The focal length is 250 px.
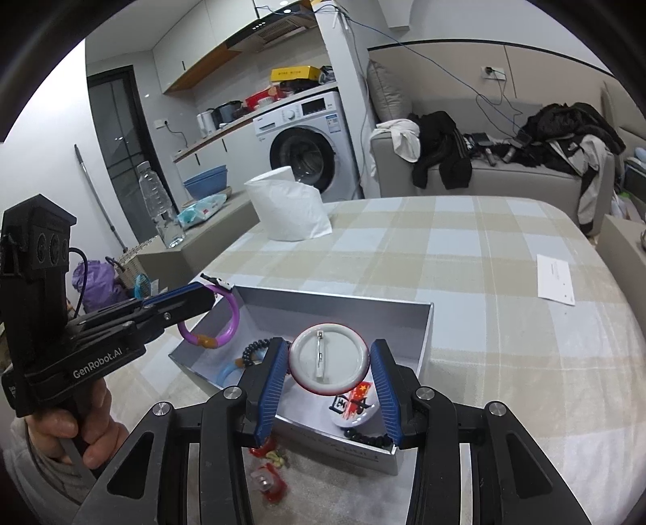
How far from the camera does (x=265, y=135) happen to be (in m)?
1.370

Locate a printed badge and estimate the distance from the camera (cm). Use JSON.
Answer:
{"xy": [351, 408], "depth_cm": 15.4}

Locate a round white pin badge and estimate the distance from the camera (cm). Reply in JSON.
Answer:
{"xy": [329, 363], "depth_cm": 12.2}

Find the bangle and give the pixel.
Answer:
(231, 323)

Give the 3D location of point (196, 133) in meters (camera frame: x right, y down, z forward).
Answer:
(-1.443, -1.586, 2.042)

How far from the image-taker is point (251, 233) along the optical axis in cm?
53.6

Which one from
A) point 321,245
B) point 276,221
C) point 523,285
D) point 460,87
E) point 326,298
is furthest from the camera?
point 460,87

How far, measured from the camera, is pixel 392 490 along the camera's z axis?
0.110m

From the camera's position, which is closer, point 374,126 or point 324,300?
point 324,300

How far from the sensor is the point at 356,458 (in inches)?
4.28

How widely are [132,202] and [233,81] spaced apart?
1.475m

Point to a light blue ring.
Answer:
[227,373]

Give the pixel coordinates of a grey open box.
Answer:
[424, 335]

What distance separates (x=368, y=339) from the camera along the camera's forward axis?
19.4 cm

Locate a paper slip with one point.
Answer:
(555, 278)

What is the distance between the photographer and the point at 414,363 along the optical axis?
0.599 feet

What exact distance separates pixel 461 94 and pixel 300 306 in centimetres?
179.7

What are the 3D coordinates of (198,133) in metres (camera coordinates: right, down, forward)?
(-1.427, -1.601, 2.075)

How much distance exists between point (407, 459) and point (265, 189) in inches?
17.35

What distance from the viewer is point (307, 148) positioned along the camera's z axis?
1371 mm

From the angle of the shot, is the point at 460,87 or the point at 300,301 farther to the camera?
the point at 460,87

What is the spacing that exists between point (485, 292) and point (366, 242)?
0.637 feet

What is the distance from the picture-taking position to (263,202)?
430 millimetres
